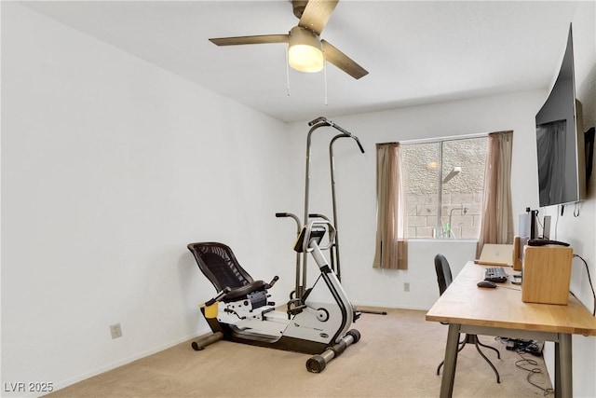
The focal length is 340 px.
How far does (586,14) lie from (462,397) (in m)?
2.45

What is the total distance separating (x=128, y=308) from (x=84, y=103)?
5.62 feet

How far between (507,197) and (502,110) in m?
1.03

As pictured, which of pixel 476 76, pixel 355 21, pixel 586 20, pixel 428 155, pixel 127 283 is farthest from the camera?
pixel 428 155

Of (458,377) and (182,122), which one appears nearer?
(458,377)

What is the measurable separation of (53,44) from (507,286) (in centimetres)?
357

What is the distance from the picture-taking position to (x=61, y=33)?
8.28 feet

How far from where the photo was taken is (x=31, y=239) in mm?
2297

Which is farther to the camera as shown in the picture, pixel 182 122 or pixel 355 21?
pixel 182 122

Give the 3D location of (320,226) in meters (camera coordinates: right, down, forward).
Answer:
(0.21, 0.26, 3.16)

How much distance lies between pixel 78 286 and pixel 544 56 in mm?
4311

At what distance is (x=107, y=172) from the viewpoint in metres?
2.79

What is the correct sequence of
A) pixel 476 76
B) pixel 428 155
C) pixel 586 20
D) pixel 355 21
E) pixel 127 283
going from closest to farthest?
pixel 586 20 < pixel 355 21 < pixel 127 283 < pixel 476 76 < pixel 428 155

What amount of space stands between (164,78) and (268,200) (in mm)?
2116

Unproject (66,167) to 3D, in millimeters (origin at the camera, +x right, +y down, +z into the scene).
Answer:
(-1721, -235, 2518)

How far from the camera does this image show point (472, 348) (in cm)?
306

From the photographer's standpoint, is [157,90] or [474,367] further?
[157,90]

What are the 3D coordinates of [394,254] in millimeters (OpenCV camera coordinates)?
(1271, 737, 4465)

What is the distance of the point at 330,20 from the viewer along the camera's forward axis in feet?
7.99

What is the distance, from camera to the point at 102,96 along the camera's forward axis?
2.78 m

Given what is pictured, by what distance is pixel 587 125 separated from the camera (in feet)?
5.72

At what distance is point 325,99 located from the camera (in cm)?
409

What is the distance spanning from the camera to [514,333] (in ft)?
4.76
